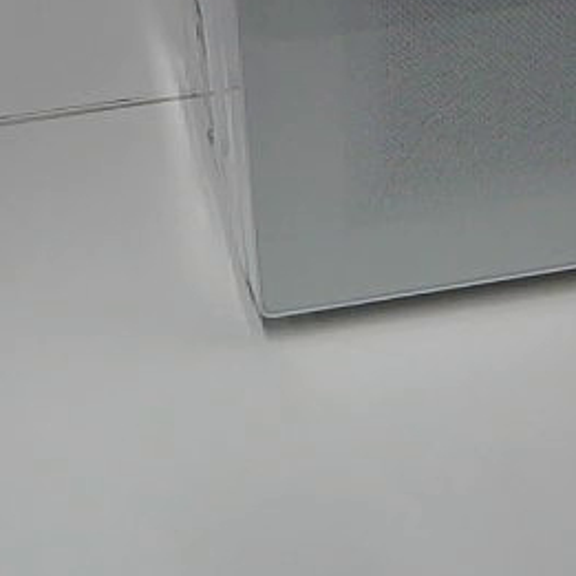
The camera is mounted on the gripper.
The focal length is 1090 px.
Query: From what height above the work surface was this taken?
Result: It's 14.6 in up.
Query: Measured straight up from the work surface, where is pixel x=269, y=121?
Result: Its height is 5.0 in.
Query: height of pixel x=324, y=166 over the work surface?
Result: Its height is 3.9 in.
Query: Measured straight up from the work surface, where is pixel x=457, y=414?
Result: Its height is 0.0 in.
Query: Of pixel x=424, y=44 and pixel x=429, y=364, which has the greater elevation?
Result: Pixel x=424, y=44 is higher.
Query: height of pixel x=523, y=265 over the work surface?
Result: Its height is 0.8 in.
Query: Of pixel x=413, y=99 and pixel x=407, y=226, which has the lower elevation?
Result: Pixel x=407, y=226 is lower.
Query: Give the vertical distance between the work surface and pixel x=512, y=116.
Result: Its height is 4.3 in.
